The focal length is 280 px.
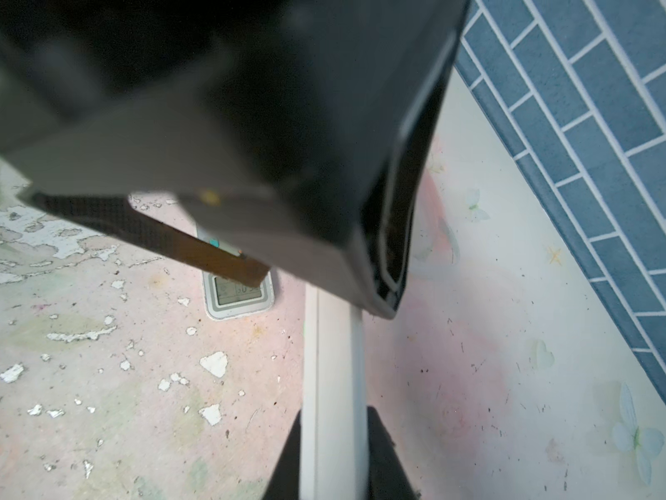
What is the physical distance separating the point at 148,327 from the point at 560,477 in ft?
1.530

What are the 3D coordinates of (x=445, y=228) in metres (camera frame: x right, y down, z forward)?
(0.138, -0.024, 0.346)

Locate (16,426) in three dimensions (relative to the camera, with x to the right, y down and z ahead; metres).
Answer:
(-0.209, 0.109, 0.182)

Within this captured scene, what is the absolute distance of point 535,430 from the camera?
32.2 cm

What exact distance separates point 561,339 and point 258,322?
0.394m

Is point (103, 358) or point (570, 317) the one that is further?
point (570, 317)

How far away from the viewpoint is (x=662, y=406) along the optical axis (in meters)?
0.413

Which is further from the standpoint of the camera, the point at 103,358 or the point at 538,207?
the point at 538,207

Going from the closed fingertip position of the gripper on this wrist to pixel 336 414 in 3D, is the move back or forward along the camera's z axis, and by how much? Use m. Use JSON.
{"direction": "back", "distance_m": 0.029}

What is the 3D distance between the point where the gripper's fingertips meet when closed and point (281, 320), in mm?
169

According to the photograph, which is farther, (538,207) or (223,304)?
(538,207)

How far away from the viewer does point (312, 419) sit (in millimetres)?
63

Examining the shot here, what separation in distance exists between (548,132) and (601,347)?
295 millimetres

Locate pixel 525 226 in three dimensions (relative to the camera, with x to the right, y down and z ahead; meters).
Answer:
(0.269, -0.031, 0.396)

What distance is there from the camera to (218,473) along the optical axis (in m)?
0.211

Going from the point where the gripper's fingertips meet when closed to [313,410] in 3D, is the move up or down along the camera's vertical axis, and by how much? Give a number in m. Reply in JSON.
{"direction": "up", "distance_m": 0.020}

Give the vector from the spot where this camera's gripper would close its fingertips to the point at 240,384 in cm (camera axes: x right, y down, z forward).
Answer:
(-7.6, 5.1, 13.9)

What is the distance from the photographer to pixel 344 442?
6.1 centimetres

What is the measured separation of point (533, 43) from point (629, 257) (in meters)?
0.302

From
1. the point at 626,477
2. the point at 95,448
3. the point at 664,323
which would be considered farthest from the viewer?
the point at 664,323

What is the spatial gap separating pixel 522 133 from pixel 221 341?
0.484 m

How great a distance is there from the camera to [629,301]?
417mm

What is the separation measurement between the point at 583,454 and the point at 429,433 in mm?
233

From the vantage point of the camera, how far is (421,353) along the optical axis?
11.61 inches

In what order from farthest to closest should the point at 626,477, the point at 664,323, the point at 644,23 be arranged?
1. the point at 664,323
2. the point at 626,477
3. the point at 644,23

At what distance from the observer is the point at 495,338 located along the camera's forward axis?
333 mm

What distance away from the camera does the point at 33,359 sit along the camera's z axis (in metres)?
0.193
